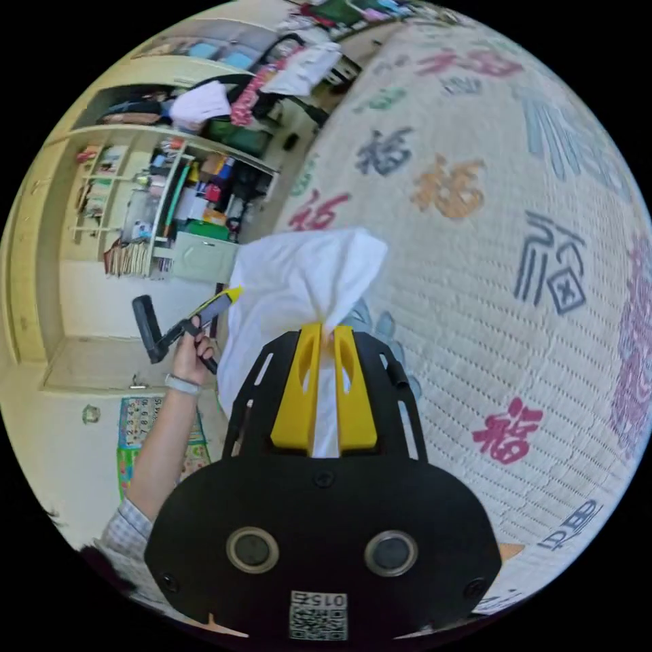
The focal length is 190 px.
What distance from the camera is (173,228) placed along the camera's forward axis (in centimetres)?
123.4

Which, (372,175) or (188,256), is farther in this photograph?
(188,256)

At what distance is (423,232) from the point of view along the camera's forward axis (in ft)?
0.422

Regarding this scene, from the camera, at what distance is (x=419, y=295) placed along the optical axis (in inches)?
5.22

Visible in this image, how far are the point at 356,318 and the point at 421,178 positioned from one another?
14.5 centimetres

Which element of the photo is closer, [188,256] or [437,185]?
[437,185]

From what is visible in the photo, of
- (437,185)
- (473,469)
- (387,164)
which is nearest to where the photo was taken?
(473,469)

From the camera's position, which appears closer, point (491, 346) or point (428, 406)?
point (491, 346)

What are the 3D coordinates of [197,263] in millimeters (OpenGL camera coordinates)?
(-1128, 595, -1371)

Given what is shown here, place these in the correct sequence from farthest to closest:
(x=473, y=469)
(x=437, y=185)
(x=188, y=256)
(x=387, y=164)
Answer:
(x=188, y=256) → (x=387, y=164) → (x=437, y=185) → (x=473, y=469)

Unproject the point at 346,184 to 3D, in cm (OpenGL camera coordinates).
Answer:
(2.2, 17.6, -18.8)

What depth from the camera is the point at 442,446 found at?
0.112 m

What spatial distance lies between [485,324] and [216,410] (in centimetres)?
179.3

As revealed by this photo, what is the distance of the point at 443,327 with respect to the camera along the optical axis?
0.391ft

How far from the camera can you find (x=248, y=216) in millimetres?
1692

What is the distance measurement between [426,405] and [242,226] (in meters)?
2.304

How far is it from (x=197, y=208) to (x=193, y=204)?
64 millimetres

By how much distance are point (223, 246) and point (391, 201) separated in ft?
5.747

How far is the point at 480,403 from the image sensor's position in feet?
0.318

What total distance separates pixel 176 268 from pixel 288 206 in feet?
5.292

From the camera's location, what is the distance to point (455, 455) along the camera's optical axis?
0.103m

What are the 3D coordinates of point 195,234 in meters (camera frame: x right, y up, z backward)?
(-1.102, 0.813, -1.258)

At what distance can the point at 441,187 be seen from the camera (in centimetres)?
11.3
